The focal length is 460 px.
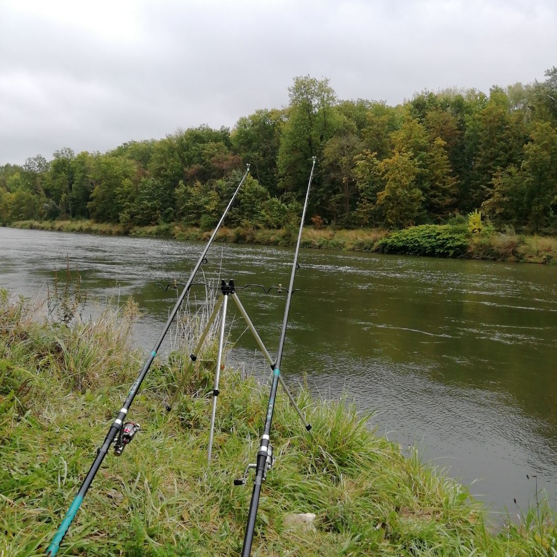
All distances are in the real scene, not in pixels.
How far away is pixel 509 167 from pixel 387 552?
129 feet

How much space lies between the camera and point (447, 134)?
44.0 metres

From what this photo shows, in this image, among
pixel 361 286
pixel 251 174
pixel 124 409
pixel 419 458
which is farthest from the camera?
pixel 251 174

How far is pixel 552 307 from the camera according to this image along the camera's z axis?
41.5 feet

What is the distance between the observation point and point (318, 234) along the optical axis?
124 feet

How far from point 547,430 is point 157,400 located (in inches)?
170

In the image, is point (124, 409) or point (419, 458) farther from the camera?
point (419, 458)

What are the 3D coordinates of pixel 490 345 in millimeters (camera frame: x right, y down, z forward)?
(4028, 1280, 8719)

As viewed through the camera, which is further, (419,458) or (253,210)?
(253,210)

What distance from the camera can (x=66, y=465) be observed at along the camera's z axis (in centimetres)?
264

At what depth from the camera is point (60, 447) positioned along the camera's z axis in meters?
2.94

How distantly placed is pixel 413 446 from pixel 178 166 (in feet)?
215

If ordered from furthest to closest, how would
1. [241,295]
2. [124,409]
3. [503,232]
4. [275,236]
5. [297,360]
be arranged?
[275,236] → [503,232] → [241,295] → [297,360] → [124,409]

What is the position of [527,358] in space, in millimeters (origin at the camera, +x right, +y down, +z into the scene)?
(4323, 1390, 7945)

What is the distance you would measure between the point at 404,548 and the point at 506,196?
123ft

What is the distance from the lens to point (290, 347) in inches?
320

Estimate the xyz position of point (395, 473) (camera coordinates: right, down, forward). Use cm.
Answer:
(89, 148, 349)

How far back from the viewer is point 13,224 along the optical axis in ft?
228

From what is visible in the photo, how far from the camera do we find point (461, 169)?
4353 cm

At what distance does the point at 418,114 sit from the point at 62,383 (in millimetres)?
51236

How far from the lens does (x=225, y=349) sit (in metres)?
5.64

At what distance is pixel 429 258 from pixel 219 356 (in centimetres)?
2796
